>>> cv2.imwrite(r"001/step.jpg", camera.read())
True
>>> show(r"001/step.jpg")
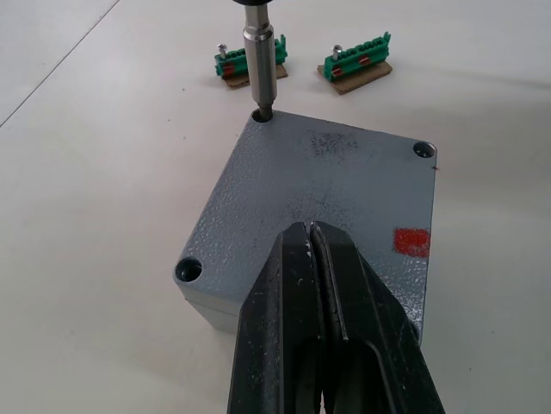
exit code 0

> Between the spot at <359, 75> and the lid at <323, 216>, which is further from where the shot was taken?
The spot at <359, 75>
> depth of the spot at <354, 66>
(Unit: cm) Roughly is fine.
Approximately 20 centimetres
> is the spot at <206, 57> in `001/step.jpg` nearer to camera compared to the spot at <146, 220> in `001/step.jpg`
No
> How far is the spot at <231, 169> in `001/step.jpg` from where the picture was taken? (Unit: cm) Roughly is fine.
Approximately 11 centimetres
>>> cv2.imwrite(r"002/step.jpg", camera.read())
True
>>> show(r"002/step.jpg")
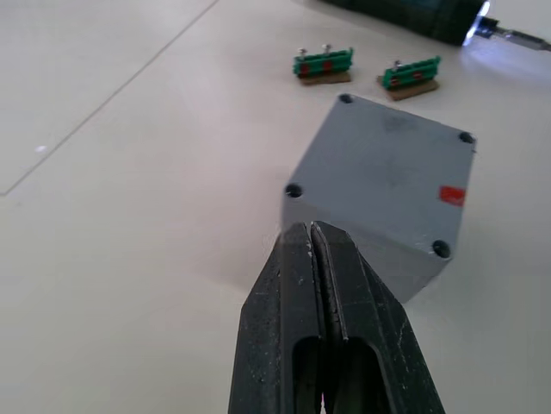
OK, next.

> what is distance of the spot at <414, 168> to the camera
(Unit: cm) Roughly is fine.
Approximately 14 centimetres
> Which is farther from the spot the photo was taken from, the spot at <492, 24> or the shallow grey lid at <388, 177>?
The spot at <492, 24>
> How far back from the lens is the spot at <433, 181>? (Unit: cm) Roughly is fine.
Approximately 14 centimetres
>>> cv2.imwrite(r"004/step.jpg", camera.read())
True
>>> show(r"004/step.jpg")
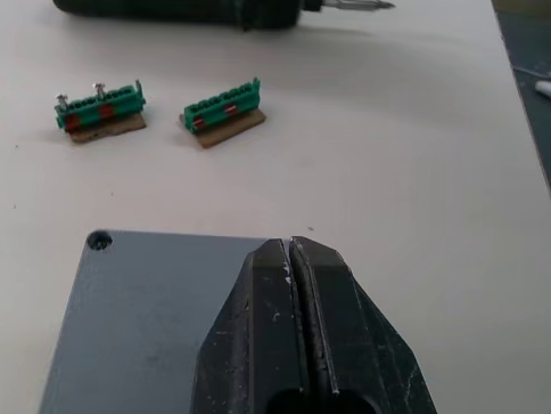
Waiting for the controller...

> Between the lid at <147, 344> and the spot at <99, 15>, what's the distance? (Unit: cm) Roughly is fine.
Approximately 26 centimetres
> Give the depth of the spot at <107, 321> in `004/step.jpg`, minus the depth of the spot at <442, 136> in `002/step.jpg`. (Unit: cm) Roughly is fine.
-4 centimetres
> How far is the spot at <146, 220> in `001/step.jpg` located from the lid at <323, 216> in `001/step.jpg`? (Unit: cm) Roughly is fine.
Approximately 9 centimetres
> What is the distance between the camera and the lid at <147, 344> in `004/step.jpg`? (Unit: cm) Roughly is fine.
Approximately 11 centimetres
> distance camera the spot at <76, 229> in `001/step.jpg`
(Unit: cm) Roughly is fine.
Approximately 16 centimetres
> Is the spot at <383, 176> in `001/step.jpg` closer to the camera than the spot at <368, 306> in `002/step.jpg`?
No
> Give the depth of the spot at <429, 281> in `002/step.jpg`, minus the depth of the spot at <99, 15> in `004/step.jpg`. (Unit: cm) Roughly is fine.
-17 centimetres
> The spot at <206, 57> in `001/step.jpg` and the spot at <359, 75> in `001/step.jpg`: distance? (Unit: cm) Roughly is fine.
Approximately 10 centimetres
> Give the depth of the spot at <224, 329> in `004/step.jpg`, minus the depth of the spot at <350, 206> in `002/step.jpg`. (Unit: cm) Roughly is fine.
-6 centimetres
